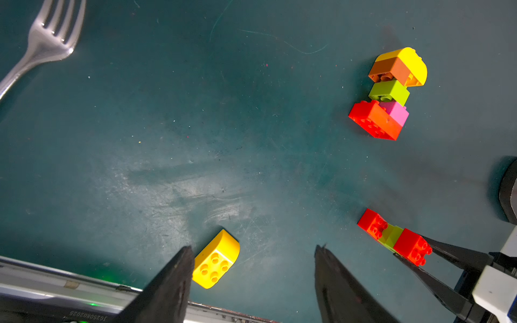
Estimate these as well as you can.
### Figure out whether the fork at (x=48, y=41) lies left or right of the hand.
Left.

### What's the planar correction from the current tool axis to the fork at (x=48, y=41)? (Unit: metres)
Left 0.164 metres, up 0.100 metres.

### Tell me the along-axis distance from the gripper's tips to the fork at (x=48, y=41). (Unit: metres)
Roughly 0.103 metres.

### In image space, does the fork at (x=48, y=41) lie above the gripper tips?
Yes.

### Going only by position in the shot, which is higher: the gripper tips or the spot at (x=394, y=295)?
The gripper tips.

